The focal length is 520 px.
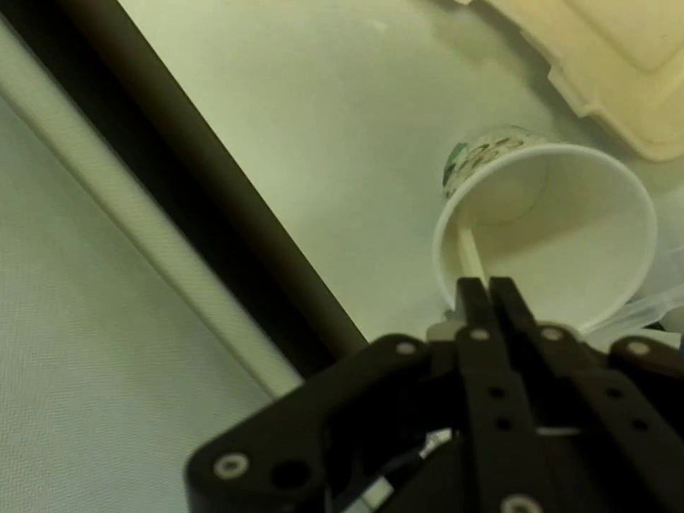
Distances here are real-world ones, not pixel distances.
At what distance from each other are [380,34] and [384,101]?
0.035 metres

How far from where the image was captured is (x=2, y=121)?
29.0cm

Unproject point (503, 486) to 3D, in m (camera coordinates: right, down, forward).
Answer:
(0.022, 0.032, 0.070)

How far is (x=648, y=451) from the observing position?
7.7cm

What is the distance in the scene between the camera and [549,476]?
0.236ft

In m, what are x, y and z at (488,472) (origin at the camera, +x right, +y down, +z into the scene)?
(0.021, 0.031, 0.073)

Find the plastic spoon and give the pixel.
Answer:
(470, 251)

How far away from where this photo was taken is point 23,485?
214mm

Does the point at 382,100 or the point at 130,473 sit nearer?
the point at 130,473

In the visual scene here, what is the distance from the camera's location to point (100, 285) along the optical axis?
0.965 ft

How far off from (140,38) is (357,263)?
0.177 metres

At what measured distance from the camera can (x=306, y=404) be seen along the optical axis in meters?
0.100

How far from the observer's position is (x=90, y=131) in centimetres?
33.7

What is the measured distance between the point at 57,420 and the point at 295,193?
16.7cm

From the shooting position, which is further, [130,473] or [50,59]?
[50,59]

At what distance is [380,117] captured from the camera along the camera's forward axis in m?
0.297

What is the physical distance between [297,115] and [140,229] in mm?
127

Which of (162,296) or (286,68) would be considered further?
(162,296)
